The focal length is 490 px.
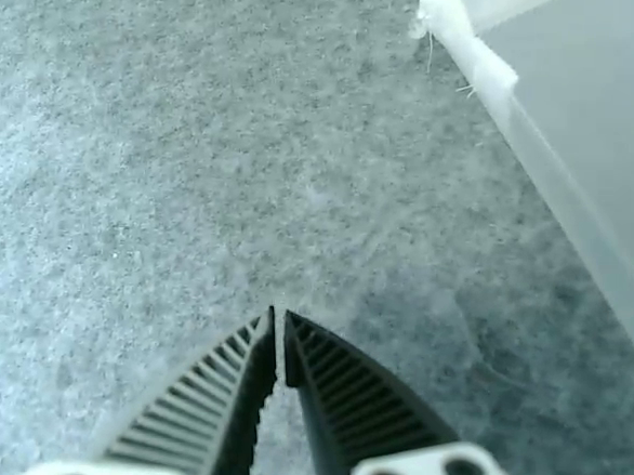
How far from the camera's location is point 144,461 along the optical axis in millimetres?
78

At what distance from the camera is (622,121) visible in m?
0.155

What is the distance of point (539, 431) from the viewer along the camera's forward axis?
13.5 centimetres

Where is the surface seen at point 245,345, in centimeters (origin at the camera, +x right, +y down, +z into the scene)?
(-1.6, 2.5, 11.2)

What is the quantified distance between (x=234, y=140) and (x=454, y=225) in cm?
10.6

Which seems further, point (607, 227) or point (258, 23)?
point (258, 23)

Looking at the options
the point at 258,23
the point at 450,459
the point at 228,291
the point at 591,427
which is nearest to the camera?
the point at 450,459

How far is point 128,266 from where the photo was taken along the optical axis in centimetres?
20.9

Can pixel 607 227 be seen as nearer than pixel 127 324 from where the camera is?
Yes

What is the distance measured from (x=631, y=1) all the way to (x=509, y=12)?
4.0 centimetres

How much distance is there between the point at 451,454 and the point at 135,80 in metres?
0.238

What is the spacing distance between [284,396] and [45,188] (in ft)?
0.533

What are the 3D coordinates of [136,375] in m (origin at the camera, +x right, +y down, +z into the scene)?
(-0.070, 0.054, 0.189)

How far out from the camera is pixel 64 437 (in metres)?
0.188

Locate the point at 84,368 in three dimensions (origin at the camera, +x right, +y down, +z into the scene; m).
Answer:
(-0.093, 0.053, 0.197)

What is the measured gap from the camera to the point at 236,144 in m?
0.214

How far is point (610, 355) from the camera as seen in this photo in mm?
136

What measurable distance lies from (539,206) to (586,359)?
4.8 cm

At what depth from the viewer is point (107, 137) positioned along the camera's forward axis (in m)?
0.240

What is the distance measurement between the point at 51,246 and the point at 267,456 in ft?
0.465

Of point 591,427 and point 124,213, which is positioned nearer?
point 591,427

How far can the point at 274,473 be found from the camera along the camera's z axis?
0.153m

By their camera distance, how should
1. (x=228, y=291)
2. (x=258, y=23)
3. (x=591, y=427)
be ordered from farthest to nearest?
(x=258, y=23)
(x=228, y=291)
(x=591, y=427)
